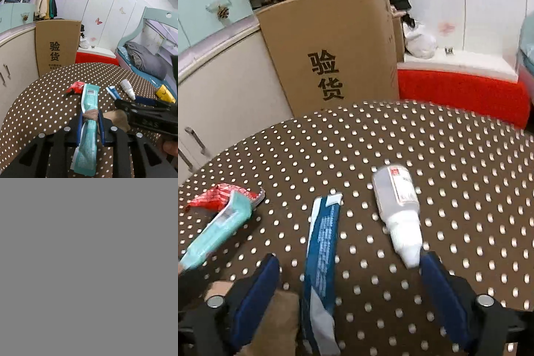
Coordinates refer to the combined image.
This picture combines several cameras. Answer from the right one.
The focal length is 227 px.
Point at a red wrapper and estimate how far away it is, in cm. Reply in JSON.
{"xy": [214, 196], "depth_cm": 15.3}
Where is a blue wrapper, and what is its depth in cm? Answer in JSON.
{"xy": [322, 260], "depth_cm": 12.6}
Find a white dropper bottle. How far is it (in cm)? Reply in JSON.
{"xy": [399, 209], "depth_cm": 12.2}
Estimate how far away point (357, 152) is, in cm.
18.4
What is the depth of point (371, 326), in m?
0.11
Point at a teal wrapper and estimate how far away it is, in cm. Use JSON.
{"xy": [217, 227], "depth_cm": 12.2}
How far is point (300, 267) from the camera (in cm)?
13.3
